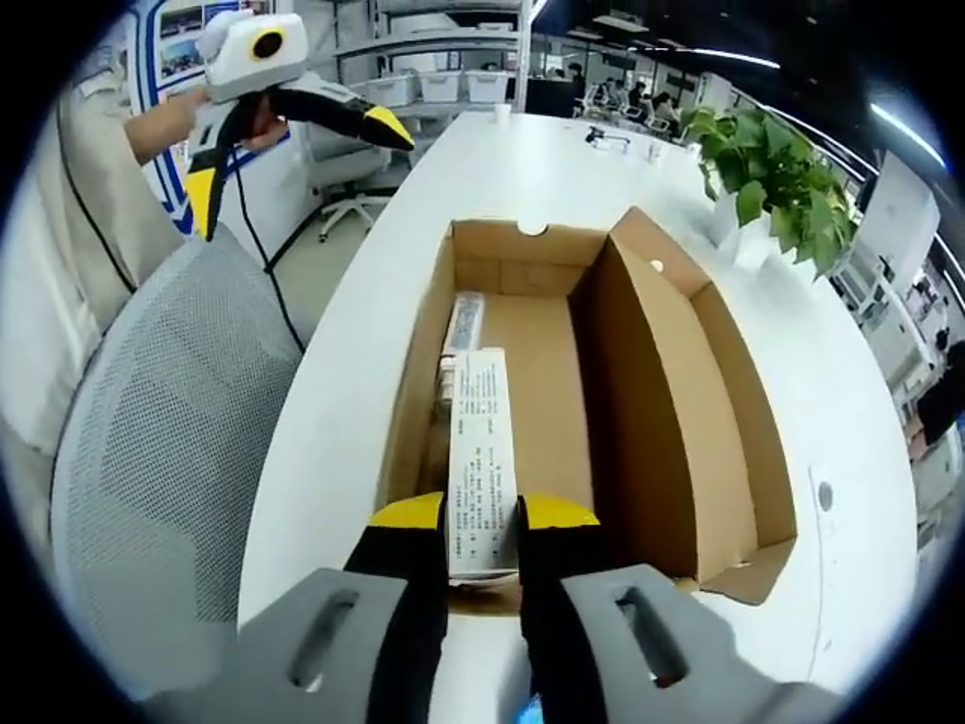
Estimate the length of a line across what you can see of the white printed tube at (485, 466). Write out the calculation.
True size ≈ 2.7 cm
Opposite edges: (448, 466), (513, 466)
Size in pixels = 513 − 448 = 65 px
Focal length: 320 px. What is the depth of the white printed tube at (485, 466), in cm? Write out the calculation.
Distance = focal length × true size / size in pixels = 320 × 2.7 / 65 = 13.3 cm
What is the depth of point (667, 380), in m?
0.171
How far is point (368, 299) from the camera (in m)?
0.336
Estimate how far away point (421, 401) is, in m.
0.201
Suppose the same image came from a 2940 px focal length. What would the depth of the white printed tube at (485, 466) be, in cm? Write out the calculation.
Distance = focal length × true size / size in pixels = 2940 × 2.7 / 65 = 122.1 cm
